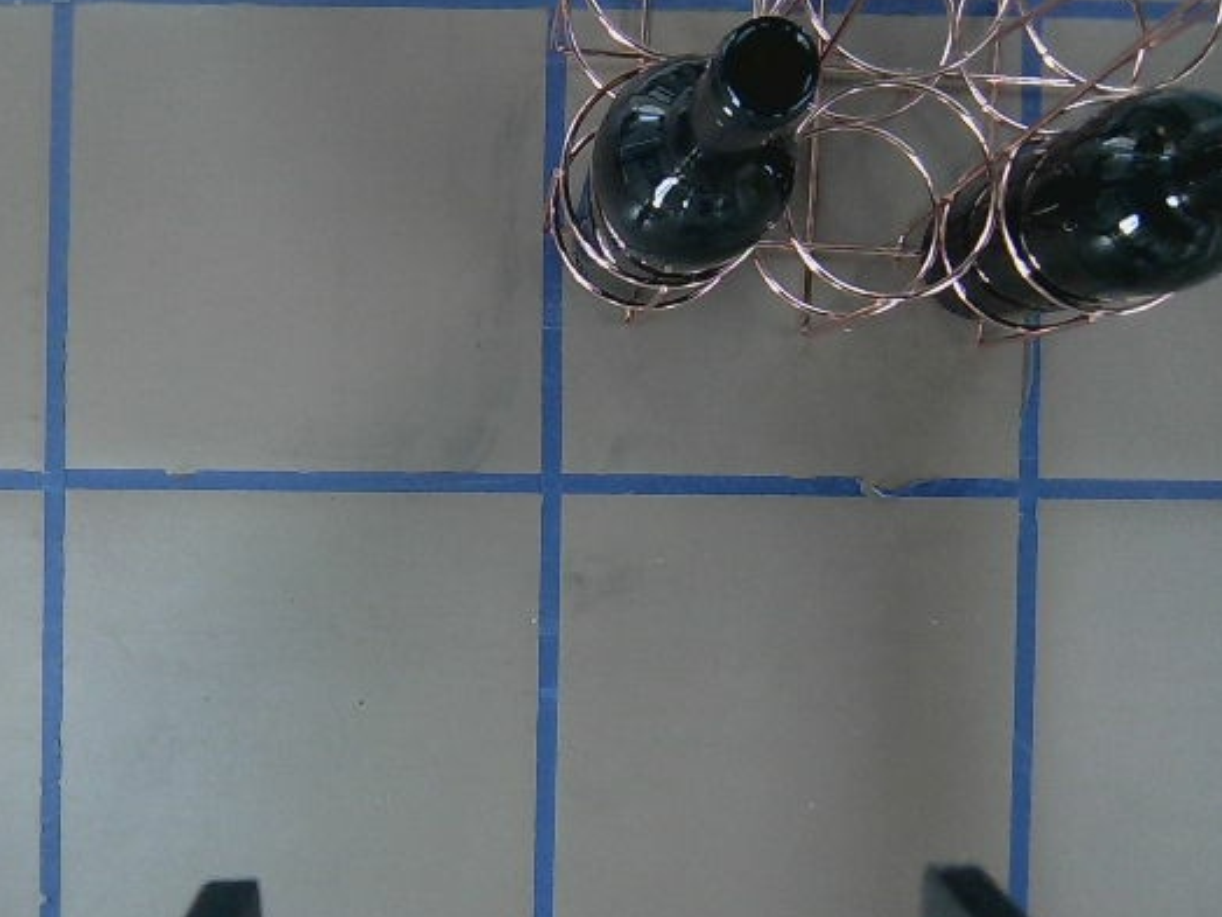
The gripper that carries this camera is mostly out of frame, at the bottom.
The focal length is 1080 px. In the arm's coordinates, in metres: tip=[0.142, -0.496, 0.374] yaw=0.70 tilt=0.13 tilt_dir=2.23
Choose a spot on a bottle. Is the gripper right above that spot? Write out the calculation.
Bottle: pixel (1122, 204)
Where the gripper would land: (528, 643)
Offset right in the image ≈ 0.204 m
Offset up in the image ≈ 0.165 m
Image right, in the arm's axes = (cos(yaw), sin(yaw)) = (cos(0.70), sin(0.70)) = (0.765, 0.644)
Image up, in the arm's axes = (-sin(yaw), cos(yaw)) = (-0.644, 0.765)
Move = offset right × image right + offset up × image up = 0.204 × (0.765, 0.644) + 0.165 × (-0.644, 0.765) = (0.050, 0.258) m
New position = tip + move = (0.142, -0.496) + (0.050, 0.258) = (0.192, -0.238) m
Distance to move = √(0.050² + 0.258²) = 0.263 m
Lined up (within 0.02 m)? 0.263 ≥ 0.02, so no
